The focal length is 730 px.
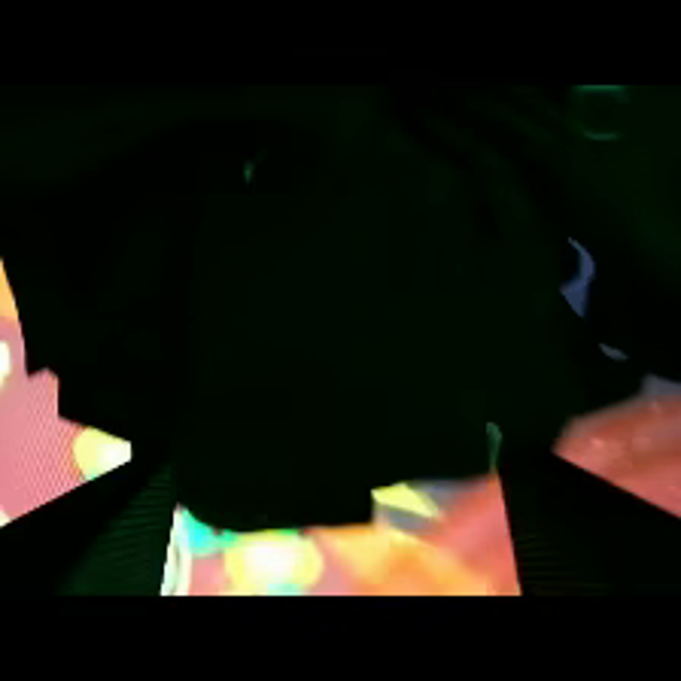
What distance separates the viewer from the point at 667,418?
307mm

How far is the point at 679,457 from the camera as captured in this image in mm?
305

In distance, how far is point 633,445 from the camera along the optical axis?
30.3cm
